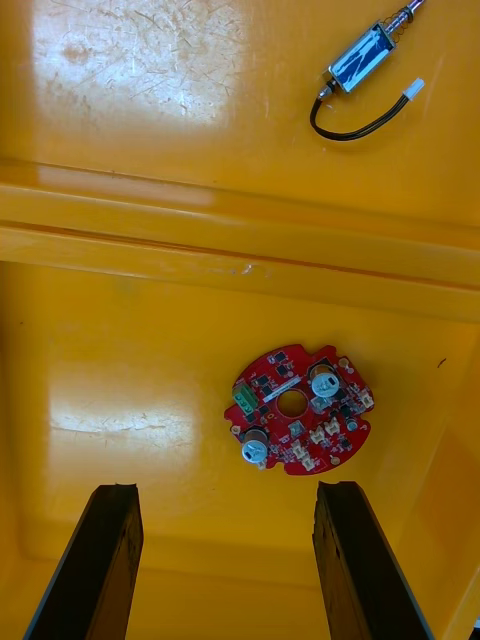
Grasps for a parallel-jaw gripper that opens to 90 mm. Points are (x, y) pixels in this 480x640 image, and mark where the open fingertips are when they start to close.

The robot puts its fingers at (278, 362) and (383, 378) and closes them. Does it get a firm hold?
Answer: Yes

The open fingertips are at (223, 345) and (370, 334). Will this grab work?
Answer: No

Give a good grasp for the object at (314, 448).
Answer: [[294, 341], [376, 432]]

